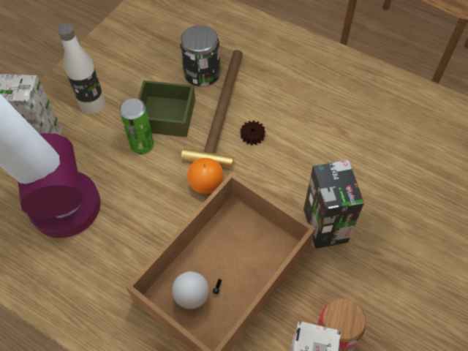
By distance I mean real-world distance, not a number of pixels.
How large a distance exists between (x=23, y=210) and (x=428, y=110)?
896mm

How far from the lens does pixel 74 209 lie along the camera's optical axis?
102.3 centimetres

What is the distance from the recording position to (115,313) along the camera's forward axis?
0.999 m

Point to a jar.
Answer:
(344, 321)

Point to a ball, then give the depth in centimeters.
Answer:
(190, 290), 95.1 centimeters

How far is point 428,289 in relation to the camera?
101.7cm

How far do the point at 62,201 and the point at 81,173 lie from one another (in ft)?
0.461

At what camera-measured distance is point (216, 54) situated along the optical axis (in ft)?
3.987

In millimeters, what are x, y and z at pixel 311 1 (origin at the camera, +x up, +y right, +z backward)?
(763, 339, -2368)

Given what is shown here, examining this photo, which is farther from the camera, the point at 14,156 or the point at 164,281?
the point at 164,281

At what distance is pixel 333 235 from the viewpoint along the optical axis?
102.5 cm

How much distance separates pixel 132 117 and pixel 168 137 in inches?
5.89

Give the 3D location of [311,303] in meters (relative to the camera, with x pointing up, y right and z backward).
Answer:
(-0.239, 0.145, -1.005)

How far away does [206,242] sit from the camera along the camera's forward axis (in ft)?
3.509

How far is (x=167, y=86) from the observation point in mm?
1228

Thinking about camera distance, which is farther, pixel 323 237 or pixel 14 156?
pixel 323 237

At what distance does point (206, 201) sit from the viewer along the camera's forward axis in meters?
1.036

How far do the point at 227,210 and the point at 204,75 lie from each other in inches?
13.37

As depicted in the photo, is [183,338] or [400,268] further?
[400,268]
